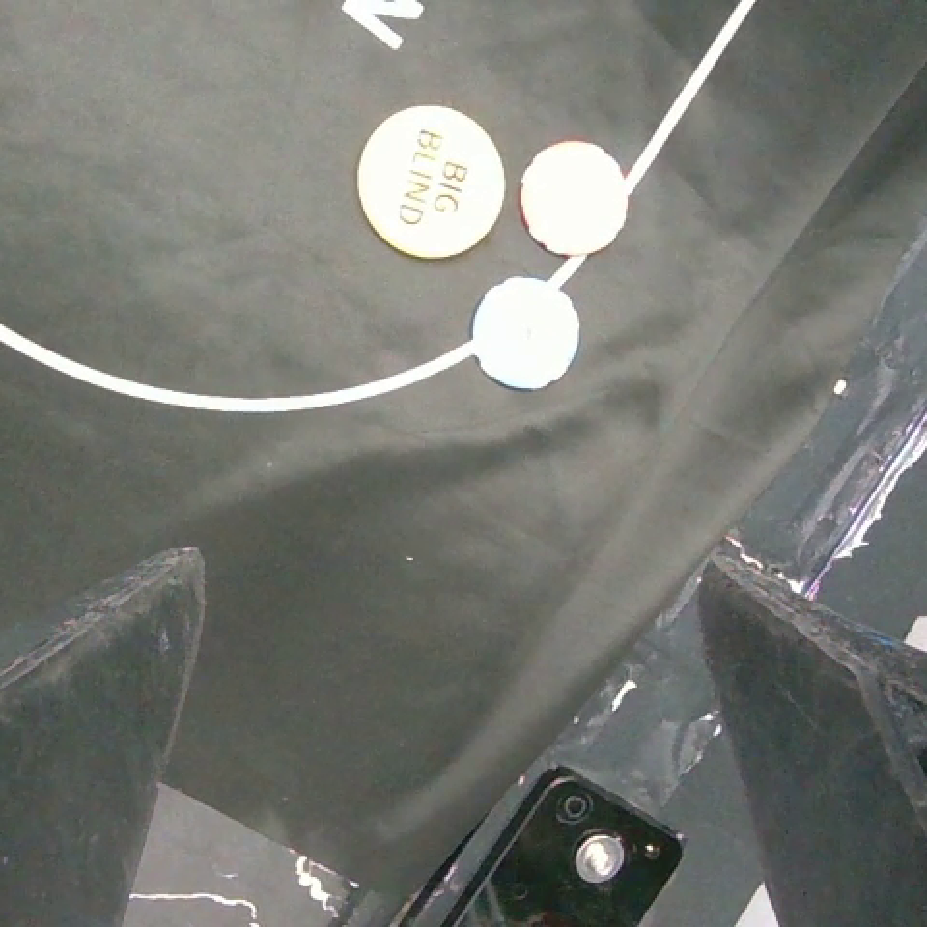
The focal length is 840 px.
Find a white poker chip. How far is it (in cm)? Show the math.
Pixel: (574, 188)
Opposite edges: (575, 141), (575, 255)
Apparent span = 255 - 141 = 114 px
Real span ≈ 4.0 cm
Distance from the camera = focal length · real span / apparent span = 840 · 4.0 / 114 = 29.5 cm
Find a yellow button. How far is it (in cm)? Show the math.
Pixel: (431, 163)
Opposite edges: (431, 107), (431, 257)
Apparent span = 257 - 107 = 150 px
Real span ≈ 5.1 cm
Distance from the camera = focal length · real span / apparent span = 840 · 5.1 / 150 = 28.6 cm
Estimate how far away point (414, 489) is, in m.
0.303
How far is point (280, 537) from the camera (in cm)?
29.6
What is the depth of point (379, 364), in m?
0.295
